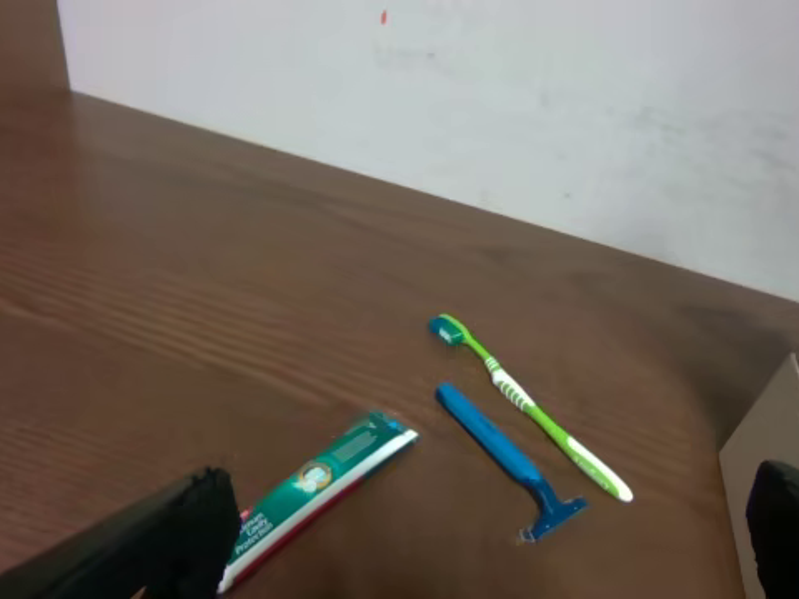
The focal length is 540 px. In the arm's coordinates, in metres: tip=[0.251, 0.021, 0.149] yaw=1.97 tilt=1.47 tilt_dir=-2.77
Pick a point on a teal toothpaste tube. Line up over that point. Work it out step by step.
Teal toothpaste tube: pixel (378, 438)
Spot straight below the gripper: below the image
Error right in the image ≈ -0.016 m
Error up in the image ≈ 0.147 m
Image right, in the arm's axes = (cos(yaw), sin(yaw)) = (cos(1.97), sin(1.97)) = (-0.389, 0.921)
Image up, in the arm's axes = (-sin(yaw), cos(yaw)) = (-0.921, -0.389)
Move = error right × image right + error up × image up = -0.016 × (-0.389, 0.921) + 0.147 × (-0.921, -0.389) = (-0.129, -0.072) m
Target = tip + move = (0.251, 0.021) + (-0.129, -0.072) = (0.122, -0.051) m
Distance to move = √((-0.129)² + (-0.072)²) = 0.148 m
Lined up before moving (within 0.02 m)? 0.148 ≥ 0.02, so no
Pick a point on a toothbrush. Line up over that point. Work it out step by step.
Toothbrush: pixel (445, 325)
Spot straight below the gripper: below the image
Error right in the image ≈ 0.014 m
Error up in the image ≈ 0.267 m
Image right, in the arm's axes = (cos(yaw), sin(yaw)) = (cos(1.97), sin(1.97)) = (-0.389, 0.921)
Image up, in the arm's axes = (-sin(yaw), cos(yaw)) = (-0.921, -0.389)
Move = error right × image right + error up × image up = 0.014 × (-0.389, 0.921) + 0.267 × (-0.921, -0.389) = (-0.251, -0.091) m
Target = tip + move = (0.251, 0.021) + (-0.251, -0.091) = (0.000, -0.070) m
Distance to move = √((-0.251)² + (-0.091)²) = 0.267 m
Lined up before moving (within 0.02 m)? 0.267 ≥ 0.02, so no
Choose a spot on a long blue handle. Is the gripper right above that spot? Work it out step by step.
Long blue handle: pixel (463, 410)
Spot straight below the gripper: below the image
Error right in the image ≈ 0.030 m
Error up in the image ≈ 0.181 m
Image right, in the arm's axes = (cos(yaw), sin(yaw)) = (cos(1.97), sin(1.97)) = (-0.389, 0.921)
Image up, in the arm's axes = (-sin(yaw), cos(yaw)) = (-0.921, -0.389)
Move = error right × image right + error up × image up = 0.030 × (-0.389, 0.921) + 0.181 × (-0.921, -0.389) = (-0.178, -0.043) m
Target = tip + move = (0.251, 0.021) + (-0.178, -0.043) = (0.073, -0.022) m
Distance to move = √((-0.178)² + (-0.043)²) = 0.183 m
Lined up (within 0.02 m)? 0.183 ≥ 0.02, so no
